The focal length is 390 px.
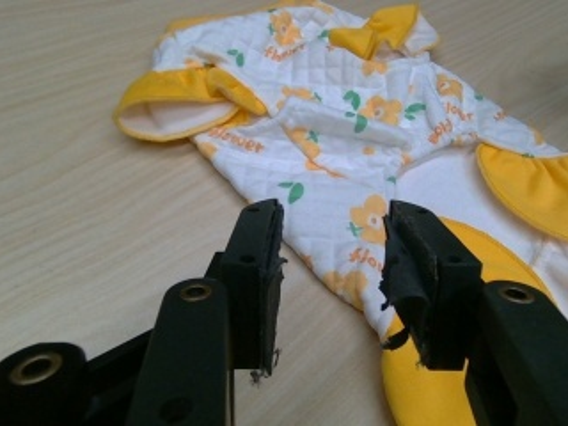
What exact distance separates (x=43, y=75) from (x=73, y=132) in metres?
0.06

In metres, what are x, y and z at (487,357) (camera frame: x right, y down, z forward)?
(0.038, 0.027, 0.070)

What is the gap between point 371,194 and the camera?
0.20m

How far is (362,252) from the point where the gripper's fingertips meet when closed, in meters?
0.07

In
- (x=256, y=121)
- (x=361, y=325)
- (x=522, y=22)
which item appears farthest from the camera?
(x=522, y=22)

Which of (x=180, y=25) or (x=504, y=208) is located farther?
(x=180, y=25)

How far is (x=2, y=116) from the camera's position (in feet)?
0.71

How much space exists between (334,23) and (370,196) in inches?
6.46

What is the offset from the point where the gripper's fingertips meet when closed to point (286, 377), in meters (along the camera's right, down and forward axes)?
(-0.014, 0.058, 0.041)

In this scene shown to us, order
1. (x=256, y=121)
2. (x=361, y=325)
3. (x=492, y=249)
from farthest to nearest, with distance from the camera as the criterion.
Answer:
(x=256, y=121) → (x=492, y=249) → (x=361, y=325)

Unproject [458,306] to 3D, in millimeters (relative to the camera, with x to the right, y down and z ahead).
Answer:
(34, 18, 74)

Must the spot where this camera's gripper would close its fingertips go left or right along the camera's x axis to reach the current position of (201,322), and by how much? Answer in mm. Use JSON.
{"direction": "left", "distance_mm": 28}

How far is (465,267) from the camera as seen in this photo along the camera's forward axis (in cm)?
7.2

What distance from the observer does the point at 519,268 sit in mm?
190

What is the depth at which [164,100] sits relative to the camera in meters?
0.21

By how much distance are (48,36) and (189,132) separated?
13.7cm

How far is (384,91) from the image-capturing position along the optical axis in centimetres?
25.2

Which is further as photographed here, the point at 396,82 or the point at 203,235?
the point at 396,82

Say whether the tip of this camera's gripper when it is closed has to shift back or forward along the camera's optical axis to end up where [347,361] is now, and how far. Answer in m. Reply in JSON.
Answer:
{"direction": "forward", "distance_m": 0.048}

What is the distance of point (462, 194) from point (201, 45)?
186 mm

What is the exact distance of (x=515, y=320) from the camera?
6.1cm

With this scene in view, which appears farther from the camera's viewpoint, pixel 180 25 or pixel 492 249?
pixel 180 25

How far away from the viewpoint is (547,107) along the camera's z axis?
0.953 ft

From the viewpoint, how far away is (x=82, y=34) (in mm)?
270

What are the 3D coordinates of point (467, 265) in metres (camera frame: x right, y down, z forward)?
(0.036, 0.010, 0.073)

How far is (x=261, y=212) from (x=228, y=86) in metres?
0.15

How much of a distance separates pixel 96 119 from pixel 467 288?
218mm
